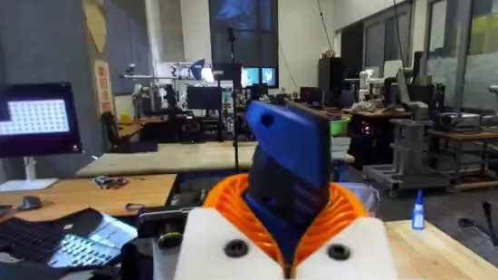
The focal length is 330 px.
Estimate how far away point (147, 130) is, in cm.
401.0
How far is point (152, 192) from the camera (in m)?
1.61
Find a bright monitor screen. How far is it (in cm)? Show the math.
Location: (33, 118)
Opposite edges: (32, 83), (34, 154)
Apparent size = sqrt((34 - 32)^2 + (154 - 83)^2) = 71 px
True size ≈ 34.6 cm
Distance = focal length * true size / apparent size = 330 * 34.6 / 71 = 160.8 cm
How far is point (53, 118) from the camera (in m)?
1.64
